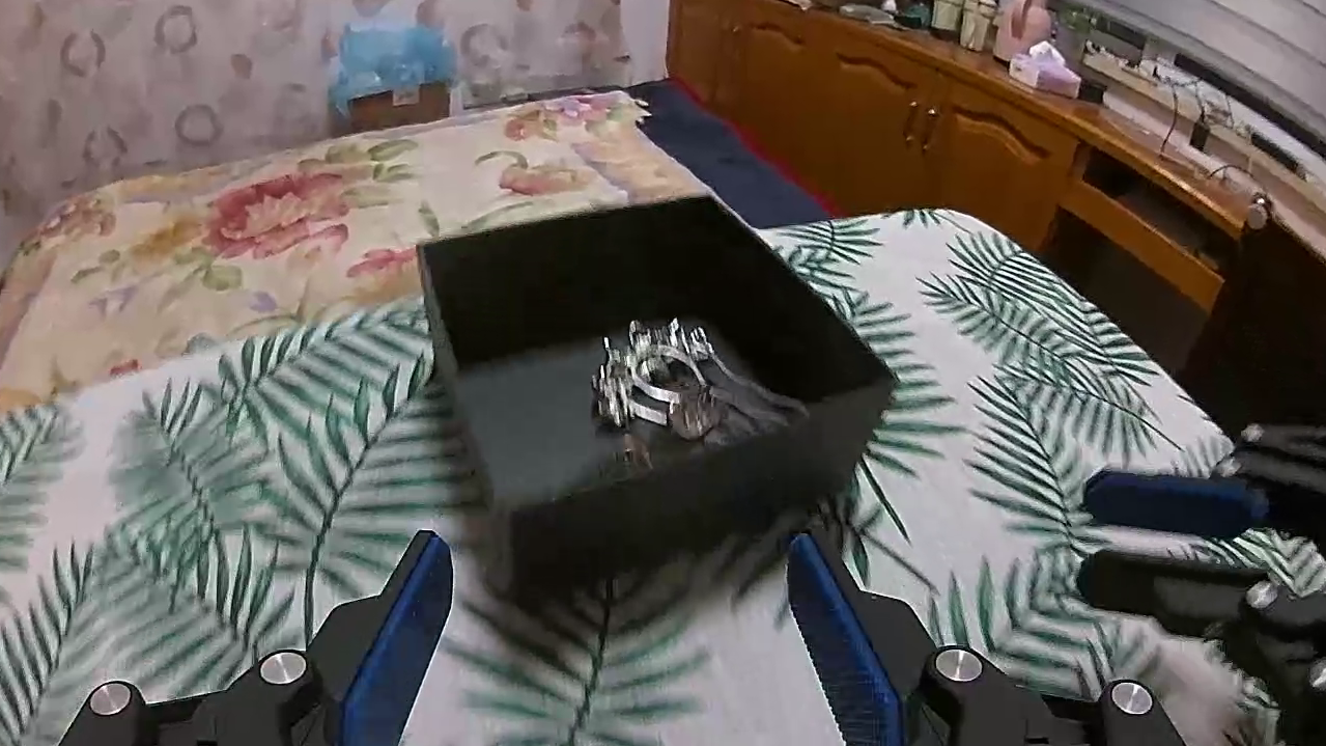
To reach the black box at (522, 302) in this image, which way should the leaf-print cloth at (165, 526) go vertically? Up
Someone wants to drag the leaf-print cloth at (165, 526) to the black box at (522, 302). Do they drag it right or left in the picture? Right
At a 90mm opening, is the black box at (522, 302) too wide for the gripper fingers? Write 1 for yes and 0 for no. 1
